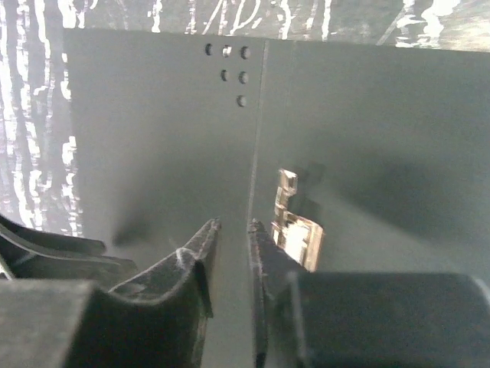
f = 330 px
Please say whether the metal clip lies to the right of the robot's hand.
yes
What's the approach-axis offset to the metal clip from the fingertips? Answer in a sentence.
I'd say 3.1 cm.
